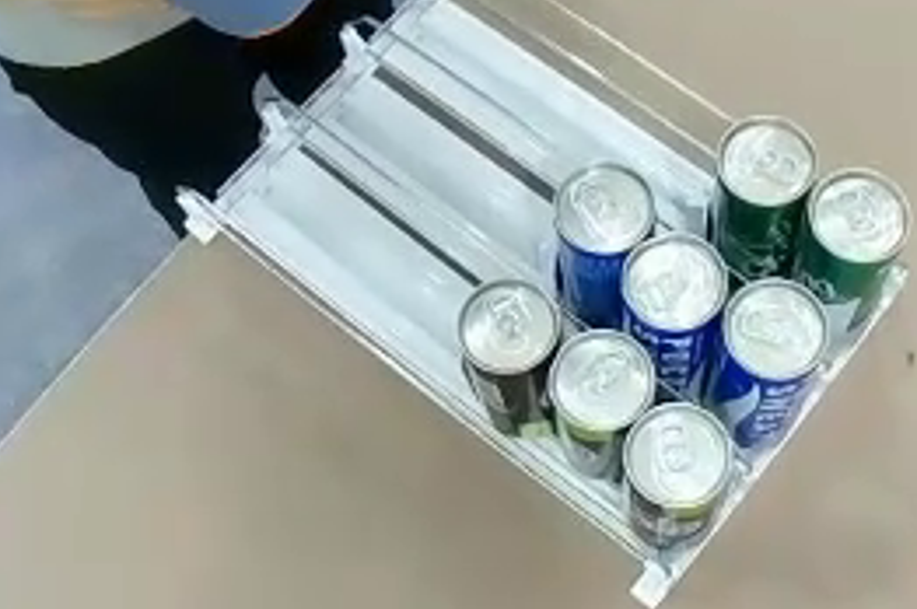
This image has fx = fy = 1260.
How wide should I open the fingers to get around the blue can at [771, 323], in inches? Maybe 1.7 in.
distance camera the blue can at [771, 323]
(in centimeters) 59.7 cm, roughly.
